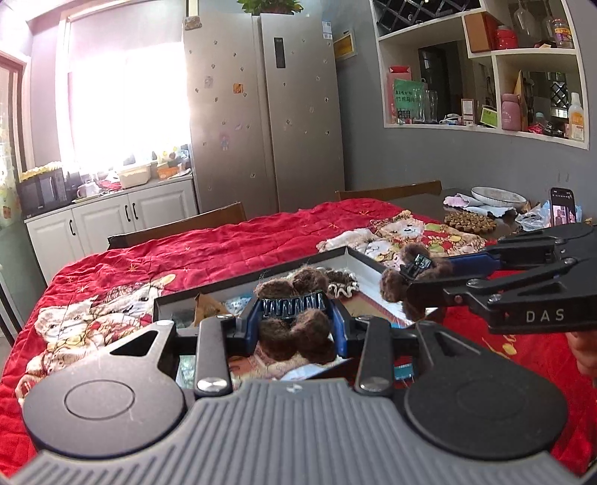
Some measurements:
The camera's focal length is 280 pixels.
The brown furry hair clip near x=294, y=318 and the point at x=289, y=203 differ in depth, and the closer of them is the brown furry hair clip near x=294, y=318.
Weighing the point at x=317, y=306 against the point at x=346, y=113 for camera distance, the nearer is the point at x=317, y=306.
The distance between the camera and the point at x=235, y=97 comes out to 134 cm.
